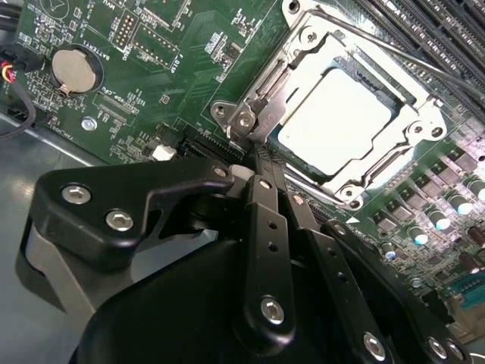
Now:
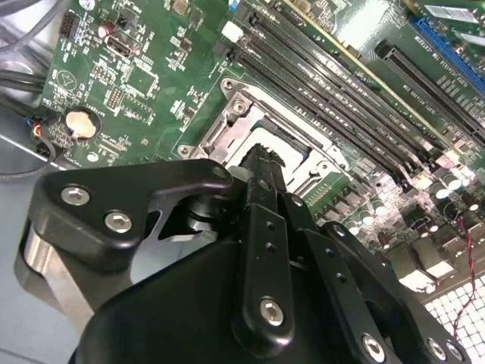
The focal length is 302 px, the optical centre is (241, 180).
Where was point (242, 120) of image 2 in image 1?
[310, 59]
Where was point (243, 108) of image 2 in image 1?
[315, 39]
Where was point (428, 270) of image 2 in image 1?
out of view
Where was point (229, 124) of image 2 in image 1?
[291, 66]
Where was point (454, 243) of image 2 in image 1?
out of view
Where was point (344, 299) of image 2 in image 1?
on the gripper
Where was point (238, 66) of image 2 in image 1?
out of view
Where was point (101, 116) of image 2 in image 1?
[103, 60]
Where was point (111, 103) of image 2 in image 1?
[119, 39]
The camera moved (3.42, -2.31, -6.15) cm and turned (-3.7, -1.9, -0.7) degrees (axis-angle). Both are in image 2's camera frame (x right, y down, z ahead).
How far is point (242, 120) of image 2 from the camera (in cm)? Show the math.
In image 1: (310, 59)
Lens distortion: small
Corrected for the turn = (310, 59) rotated by (3.7, 1.9, 0.7) degrees = (324, 36)
Parallax in y = 36 - 120 = -84 px
Pixels from centre = 36 - 180 = -144 px
Depth = (focal length * move down - pixels from centre * move ahead) / parallax = (302 * (-2.31) - (-144) * (-6.15)) / (-84) = (-697.62 - 885.6) / (-84) = -1583.22 / (-84) = 18.8 cm
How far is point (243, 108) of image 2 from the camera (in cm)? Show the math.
In image 1: (315, 39)
Lens distortion: small
Corrected for the turn = (315, 39) rotated by (3.7, 1.9, 0.7) degrees = (330, 14)
Parallax in y = 14 - 108 = -94 px
Pixels from centre = 14 - 180 = -166 px
Depth = (focal length * move down - pixels from centre * move ahead) / parallax = (302 * (-2.31) - (-166) * (-6.15)) / (-94) = (-697.62 - 1020.9) / (-94) = -1718.52 / (-94) = 18.3 cm
